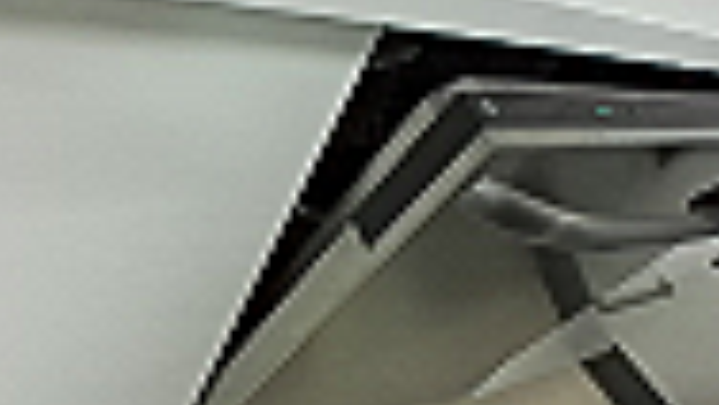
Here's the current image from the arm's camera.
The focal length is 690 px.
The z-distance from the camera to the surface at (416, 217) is 51.1 cm.
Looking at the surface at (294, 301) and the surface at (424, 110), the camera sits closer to the surface at (424, 110).
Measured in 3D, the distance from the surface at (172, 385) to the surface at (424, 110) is 37.1 cm.
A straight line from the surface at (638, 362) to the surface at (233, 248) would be 125.1 cm long.
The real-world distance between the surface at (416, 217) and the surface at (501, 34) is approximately 14.4 cm.
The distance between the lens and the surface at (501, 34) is 45.2 cm.
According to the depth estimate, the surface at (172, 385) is 65.5 cm from the camera.
